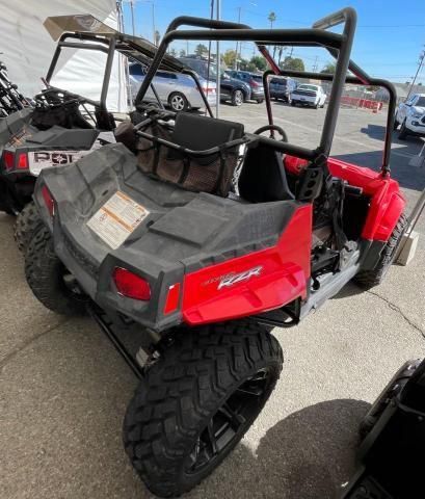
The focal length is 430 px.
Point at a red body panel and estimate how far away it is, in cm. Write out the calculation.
Pixel: (253, 278)
Endpoints: (183, 317), (311, 244)
Apparent size = √((311 - 183)² + (317 - 244)²) = 147 px
Real size ≈ 79.2 cm
Distance from the camera = focal length × real size / apparent size = 430 × 79.2 / 147 = 231.7 cm
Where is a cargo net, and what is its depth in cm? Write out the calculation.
Pixel: (181, 159)
Endpoints: (115, 133), (236, 181)
Apparent size = √((236 - 115)² + (181 - 133)²) = 130 px
Real size ≈ 79.7 cm
Distance from the camera = focal length × real size / apparent size = 430 × 79.7 / 130 = 263.6 cm
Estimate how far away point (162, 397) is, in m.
2.23
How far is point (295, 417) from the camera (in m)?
3.19
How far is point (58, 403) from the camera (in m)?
3.07
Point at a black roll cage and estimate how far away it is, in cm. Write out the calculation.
Pixel: (291, 38)
Endpoints: (168, 26), (395, 103)
Apparent size = √((395 - 168)² + (103 - 26)²) = 240 px
Real size ≈ 136.9 cm
Distance from the camera = focal length × real size / apparent size = 430 × 136.9 / 240 = 245.3 cm
